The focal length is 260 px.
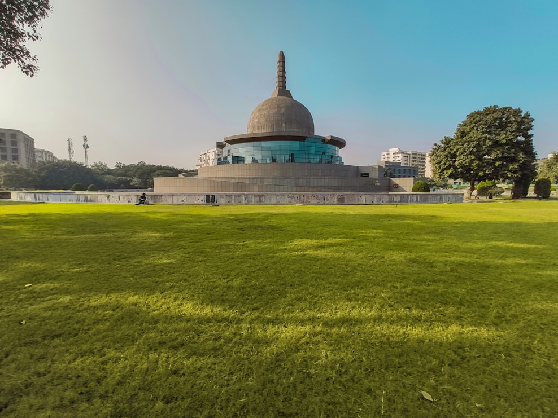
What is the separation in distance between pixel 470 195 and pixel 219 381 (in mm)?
37417

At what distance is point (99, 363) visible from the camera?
2245 mm

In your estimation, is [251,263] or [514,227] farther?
[514,227]

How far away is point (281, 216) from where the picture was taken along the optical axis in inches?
462

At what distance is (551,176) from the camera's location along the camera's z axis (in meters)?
53.3

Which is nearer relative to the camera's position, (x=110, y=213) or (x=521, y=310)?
(x=521, y=310)

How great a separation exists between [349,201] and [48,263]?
653 inches

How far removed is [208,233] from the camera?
7692 mm

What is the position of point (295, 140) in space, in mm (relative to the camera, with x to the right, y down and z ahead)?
(2064, -8515, 32238)

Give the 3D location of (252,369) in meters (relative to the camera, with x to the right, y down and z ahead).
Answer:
(-0.22, 1.35, 2.18)

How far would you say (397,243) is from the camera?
651 centimetres

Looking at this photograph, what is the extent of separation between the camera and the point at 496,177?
28541mm

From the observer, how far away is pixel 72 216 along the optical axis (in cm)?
1181

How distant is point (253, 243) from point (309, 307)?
3.37 metres

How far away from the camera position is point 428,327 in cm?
280

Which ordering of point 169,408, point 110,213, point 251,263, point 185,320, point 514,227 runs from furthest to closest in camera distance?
point 110,213, point 514,227, point 251,263, point 185,320, point 169,408

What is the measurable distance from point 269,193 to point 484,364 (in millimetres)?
16163

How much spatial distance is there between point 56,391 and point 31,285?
9.06ft

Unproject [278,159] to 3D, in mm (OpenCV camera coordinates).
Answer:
(-114, -6172, 32123)

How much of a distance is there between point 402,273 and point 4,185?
7732 centimetres

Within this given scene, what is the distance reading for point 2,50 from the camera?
10.6 metres

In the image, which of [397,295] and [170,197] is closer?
[397,295]

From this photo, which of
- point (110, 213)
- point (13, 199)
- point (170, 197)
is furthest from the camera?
point (13, 199)
